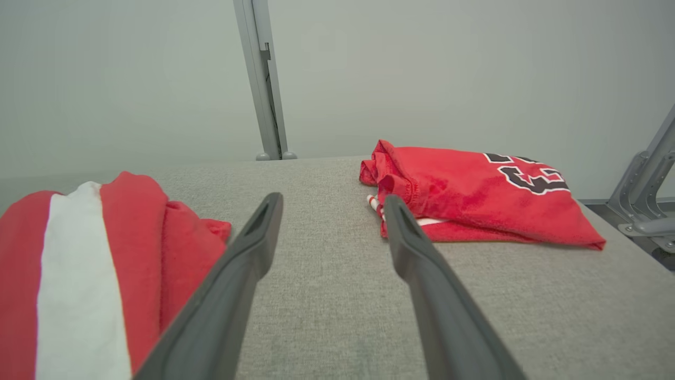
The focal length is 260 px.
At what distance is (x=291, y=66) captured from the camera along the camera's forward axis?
57.7cm

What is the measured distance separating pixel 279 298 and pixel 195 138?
1.997ft

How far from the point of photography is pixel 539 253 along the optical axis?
218mm

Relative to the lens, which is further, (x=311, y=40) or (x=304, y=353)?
(x=311, y=40)

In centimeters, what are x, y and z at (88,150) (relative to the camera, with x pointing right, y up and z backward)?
(-66.7, 9.2, -67.4)

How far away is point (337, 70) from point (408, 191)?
45.0 centimetres

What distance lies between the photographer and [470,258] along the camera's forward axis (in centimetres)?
21.3

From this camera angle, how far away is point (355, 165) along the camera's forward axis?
14.41 inches

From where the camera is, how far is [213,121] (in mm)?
639

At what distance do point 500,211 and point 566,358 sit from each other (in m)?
0.12

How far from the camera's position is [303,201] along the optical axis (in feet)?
0.94

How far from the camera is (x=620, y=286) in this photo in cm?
18.8

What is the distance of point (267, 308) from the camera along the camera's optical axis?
178 millimetres

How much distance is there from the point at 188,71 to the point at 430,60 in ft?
1.78

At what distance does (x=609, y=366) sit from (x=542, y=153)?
28.11 inches

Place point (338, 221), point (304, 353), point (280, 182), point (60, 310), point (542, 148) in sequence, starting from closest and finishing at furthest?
point (60, 310) < point (304, 353) < point (338, 221) < point (280, 182) < point (542, 148)

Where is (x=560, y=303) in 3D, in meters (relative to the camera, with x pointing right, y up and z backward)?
(0.161, -0.085, -0.178)

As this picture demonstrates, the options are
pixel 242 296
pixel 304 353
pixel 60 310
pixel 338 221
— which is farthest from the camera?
pixel 338 221

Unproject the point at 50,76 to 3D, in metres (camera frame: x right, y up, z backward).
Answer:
(-0.673, 0.255, -0.571)

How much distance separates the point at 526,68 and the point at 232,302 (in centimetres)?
75.4

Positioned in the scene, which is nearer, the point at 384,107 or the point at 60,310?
the point at 60,310

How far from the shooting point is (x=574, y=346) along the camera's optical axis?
6.00 inches

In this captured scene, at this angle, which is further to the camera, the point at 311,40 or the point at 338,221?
the point at 311,40
